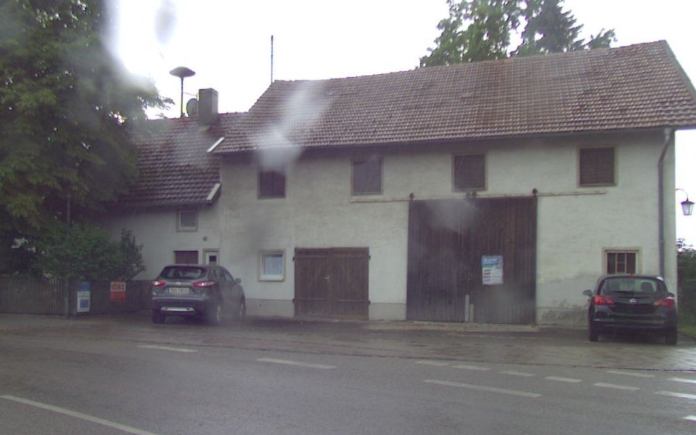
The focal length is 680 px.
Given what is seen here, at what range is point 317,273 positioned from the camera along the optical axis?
2131cm

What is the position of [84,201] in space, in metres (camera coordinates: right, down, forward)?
(-7.82, -0.49, 19.50)

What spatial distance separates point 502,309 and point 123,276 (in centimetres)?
1143

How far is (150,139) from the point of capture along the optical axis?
23406 millimetres

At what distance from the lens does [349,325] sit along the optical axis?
64.3 feet

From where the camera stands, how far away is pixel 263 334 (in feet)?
50.7

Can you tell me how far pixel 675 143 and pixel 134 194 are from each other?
16.6 metres

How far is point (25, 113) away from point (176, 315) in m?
6.21

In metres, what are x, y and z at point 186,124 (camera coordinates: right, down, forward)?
(-6.79, -3.81, 28.37)

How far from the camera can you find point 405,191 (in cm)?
2088

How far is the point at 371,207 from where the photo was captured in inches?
830

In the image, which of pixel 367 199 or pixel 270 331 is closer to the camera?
pixel 270 331

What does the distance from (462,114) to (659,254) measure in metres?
6.77

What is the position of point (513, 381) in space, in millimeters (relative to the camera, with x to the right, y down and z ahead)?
(2117, 2078, 8983)

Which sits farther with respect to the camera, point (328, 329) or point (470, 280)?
point (470, 280)

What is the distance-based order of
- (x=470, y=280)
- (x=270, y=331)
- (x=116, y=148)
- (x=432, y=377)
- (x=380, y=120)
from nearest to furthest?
(x=432, y=377) → (x=270, y=331) → (x=116, y=148) → (x=470, y=280) → (x=380, y=120)

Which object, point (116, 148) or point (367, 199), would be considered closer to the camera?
point (116, 148)

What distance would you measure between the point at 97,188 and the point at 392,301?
9.71m

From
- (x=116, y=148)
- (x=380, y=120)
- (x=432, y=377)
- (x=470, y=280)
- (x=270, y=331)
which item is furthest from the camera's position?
(x=380, y=120)

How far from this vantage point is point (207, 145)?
25.9 m

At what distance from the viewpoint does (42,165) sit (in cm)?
1776

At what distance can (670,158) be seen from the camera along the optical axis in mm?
19285

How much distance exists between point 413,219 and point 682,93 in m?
8.03
